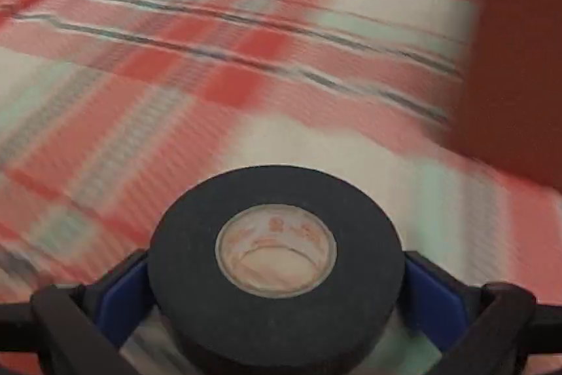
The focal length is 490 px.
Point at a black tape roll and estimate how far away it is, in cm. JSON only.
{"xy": [268, 343], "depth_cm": 10.3}
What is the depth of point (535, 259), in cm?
16.1
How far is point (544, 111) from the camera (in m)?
0.173
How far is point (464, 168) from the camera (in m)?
0.201
